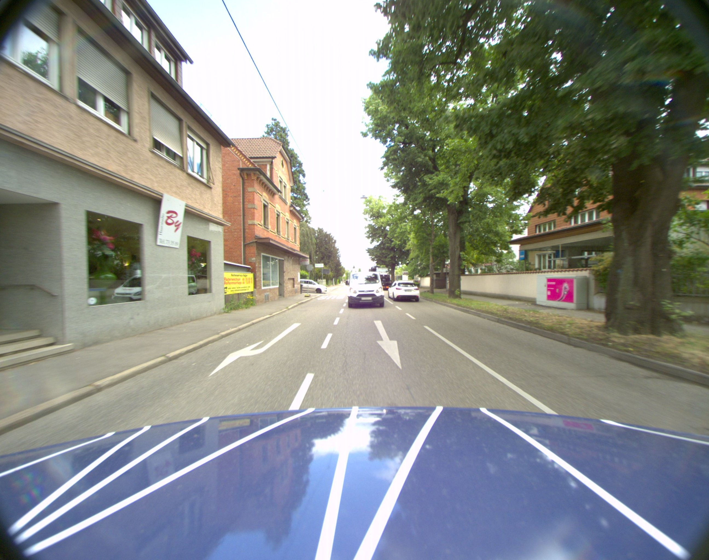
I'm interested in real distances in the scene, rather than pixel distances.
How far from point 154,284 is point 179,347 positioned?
7.77 feet

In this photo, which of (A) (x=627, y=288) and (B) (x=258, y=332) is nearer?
(A) (x=627, y=288)

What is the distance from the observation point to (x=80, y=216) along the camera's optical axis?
5.19m

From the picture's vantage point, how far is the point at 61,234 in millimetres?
4903

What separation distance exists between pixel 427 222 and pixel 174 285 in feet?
65.9

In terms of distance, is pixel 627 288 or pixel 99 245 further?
pixel 99 245

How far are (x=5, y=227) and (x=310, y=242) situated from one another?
3116 centimetres

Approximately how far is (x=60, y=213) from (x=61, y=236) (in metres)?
0.45

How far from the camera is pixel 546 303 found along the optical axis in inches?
503

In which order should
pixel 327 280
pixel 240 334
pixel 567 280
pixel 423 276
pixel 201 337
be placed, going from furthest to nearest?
pixel 327 280
pixel 423 276
pixel 567 280
pixel 240 334
pixel 201 337

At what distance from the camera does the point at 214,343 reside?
659 cm

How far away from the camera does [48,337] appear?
482cm

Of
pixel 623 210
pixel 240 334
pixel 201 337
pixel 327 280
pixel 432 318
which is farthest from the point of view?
pixel 327 280

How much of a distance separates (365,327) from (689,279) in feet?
33.5

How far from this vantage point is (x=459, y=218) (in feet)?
51.7

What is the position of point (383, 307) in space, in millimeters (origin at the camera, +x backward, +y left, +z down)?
(-14045, -1564, 1400)

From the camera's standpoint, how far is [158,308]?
7.24m

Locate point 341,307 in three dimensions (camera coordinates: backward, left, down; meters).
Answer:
(-14.77, 0.84, 1.46)

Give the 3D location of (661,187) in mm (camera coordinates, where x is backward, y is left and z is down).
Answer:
(-4694, -5767, -1783)

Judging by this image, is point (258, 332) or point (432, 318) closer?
point (258, 332)

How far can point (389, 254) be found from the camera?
43.1 meters

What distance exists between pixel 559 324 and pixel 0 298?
1323 cm

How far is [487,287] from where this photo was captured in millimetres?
19519
